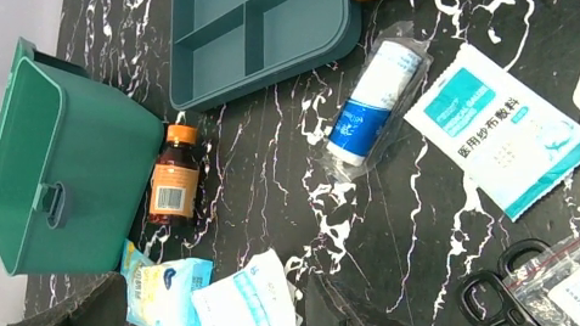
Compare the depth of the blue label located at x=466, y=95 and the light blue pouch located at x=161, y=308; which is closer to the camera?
The blue label
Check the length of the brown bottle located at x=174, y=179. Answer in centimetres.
Approx. 9.7 cm
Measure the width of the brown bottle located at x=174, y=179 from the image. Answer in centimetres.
Approx. 4.2 cm
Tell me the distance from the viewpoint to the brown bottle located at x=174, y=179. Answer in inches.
Approx. 18.1 in
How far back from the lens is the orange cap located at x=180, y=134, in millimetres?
Approx. 467 mm
